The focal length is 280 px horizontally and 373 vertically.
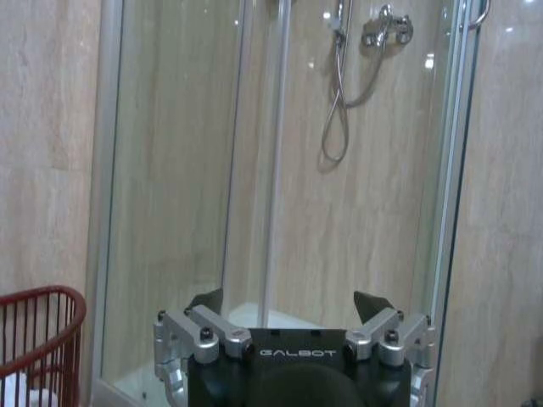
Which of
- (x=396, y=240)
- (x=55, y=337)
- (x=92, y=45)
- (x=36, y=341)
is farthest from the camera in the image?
(x=396, y=240)

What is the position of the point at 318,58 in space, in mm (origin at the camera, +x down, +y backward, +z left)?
(-342, -854, -137)

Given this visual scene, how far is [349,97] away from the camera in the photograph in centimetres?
95.1

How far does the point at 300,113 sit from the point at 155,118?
51.3 centimetres

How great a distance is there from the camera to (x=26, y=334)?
58.6cm

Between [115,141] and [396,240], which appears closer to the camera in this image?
[115,141]

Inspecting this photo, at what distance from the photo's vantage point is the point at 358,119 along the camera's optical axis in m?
0.963

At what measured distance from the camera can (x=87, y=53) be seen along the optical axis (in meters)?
0.670

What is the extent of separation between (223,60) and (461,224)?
39.11 inches

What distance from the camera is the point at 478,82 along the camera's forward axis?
1.070 meters

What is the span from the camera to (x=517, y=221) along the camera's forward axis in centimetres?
102.1

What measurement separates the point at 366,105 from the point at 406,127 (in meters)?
0.137

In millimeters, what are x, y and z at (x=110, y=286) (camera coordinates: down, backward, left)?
(153, -707, 418)

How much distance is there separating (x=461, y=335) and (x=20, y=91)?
1.451m

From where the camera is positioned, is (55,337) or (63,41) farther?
(63,41)

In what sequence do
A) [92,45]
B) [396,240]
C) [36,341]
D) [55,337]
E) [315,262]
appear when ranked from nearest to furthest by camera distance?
1. [55,337]
2. [36,341]
3. [92,45]
4. [396,240]
5. [315,262]

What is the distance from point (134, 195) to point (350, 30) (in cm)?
69.1

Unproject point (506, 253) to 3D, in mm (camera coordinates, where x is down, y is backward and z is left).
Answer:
(131, -1030, -868)

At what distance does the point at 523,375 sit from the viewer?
1004 millimetres

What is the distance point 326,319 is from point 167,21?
1.013 metres

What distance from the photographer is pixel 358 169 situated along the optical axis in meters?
1.037

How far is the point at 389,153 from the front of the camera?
0.949 metres
